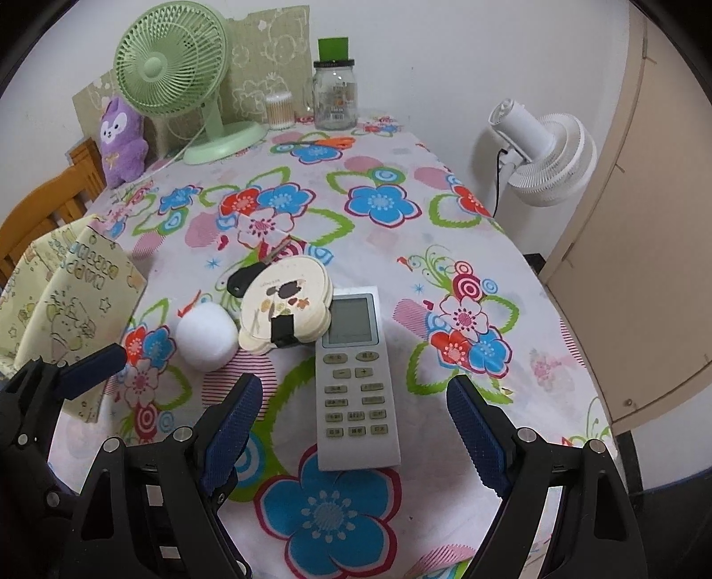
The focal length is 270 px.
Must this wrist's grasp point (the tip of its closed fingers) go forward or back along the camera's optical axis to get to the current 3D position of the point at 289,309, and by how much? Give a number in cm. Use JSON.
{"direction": "forward", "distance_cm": 4.8}

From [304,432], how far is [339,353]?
54 mm

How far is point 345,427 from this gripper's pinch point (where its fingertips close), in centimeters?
3.1

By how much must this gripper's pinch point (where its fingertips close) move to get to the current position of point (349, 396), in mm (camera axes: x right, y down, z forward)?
(-4, 14, 19)

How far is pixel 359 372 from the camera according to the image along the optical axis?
155 mm

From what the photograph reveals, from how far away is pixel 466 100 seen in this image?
51.5cm

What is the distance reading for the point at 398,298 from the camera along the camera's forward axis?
20.9 centimetres

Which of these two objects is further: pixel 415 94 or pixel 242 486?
pixel 415 94

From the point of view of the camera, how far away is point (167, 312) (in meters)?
0.204

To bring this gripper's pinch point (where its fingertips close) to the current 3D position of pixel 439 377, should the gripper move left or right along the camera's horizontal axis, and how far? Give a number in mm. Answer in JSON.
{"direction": "right", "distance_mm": 56}

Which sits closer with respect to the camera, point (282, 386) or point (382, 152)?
point (282, 386)

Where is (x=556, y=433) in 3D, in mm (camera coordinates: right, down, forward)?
(143, 91, 139)

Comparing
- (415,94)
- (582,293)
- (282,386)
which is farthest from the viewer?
(582,293)

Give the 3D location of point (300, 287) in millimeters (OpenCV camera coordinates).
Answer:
(-37, -12, 186)

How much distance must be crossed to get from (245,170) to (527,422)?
441mm

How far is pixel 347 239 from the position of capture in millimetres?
248

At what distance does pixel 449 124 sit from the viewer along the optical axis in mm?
575

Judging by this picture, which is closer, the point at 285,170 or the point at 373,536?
the point at 373,536

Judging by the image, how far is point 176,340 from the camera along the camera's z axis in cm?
17.2

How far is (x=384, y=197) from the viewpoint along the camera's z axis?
290mm

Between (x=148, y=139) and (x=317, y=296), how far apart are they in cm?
64.5

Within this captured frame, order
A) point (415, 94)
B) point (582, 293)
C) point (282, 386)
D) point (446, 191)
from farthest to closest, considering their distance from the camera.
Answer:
point (582, 293) > point (415, 94) > point (446, 191) > point (282, 386)

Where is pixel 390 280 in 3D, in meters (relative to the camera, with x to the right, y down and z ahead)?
(0.029, -0.020, 0.219)

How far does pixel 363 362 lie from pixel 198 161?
46.2 centimetres

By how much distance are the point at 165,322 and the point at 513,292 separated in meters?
0.307

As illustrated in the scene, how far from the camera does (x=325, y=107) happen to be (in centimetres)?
39.1

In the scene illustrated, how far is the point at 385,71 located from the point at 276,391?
2.136ft
